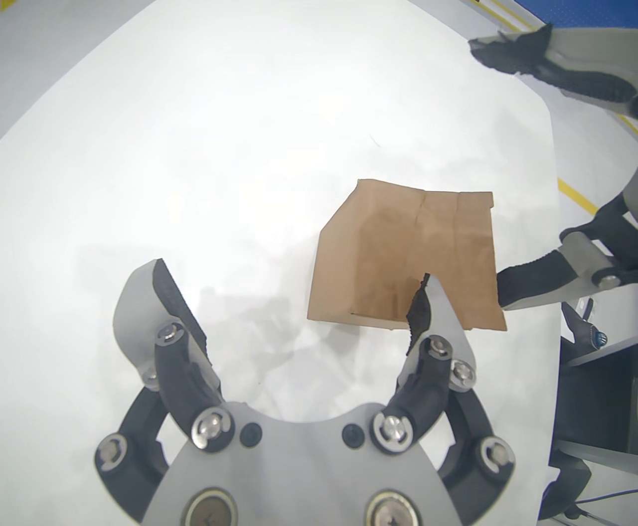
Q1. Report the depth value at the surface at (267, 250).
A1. Approximately 201 millimeters.

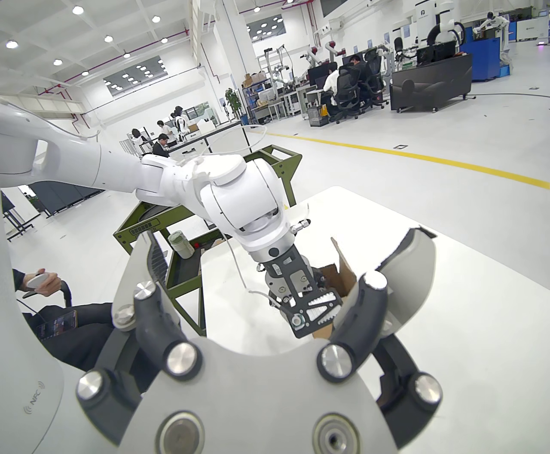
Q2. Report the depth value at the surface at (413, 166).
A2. Approximately 2009 millimeters.

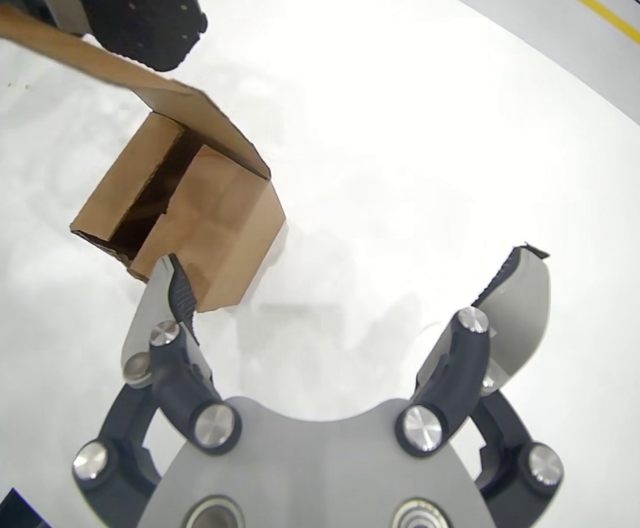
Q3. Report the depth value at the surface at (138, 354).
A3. Approximately 82 millimeters.

